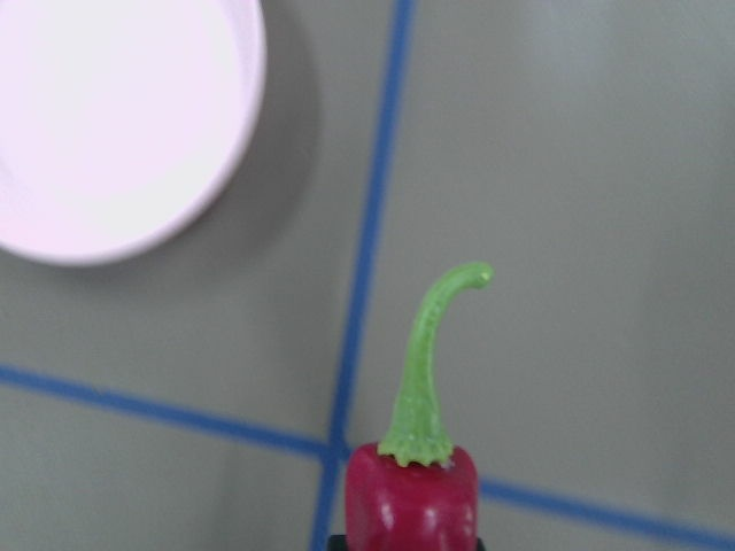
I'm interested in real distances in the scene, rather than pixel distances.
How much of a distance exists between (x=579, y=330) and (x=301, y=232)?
0.15 metres

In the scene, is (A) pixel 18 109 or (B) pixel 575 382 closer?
(B) pixel 575 382

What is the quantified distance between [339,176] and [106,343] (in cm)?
15.4

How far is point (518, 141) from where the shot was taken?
0.867 ft

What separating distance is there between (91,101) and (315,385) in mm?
193

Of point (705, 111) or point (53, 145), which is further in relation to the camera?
point (53, 145)

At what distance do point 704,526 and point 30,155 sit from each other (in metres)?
0.39

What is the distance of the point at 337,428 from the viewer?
0.27 metres

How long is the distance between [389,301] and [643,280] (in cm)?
12.3

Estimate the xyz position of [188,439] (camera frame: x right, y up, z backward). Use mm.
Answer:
(-94, -85, -281)

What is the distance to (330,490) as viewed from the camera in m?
0.27

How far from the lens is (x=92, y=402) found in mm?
287

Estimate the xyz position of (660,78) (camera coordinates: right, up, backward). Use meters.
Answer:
(0.142, 0.096, -0.257)

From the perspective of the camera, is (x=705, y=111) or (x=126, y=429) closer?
(x=705, y=111)

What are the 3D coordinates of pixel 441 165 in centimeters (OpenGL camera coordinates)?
(3.7, 5.6, -26.8)

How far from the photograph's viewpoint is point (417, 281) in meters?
0.27

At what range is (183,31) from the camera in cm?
27.6

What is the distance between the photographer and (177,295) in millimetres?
281

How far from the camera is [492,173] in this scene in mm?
266

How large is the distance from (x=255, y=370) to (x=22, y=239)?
0.14m

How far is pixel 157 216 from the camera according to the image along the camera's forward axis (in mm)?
274
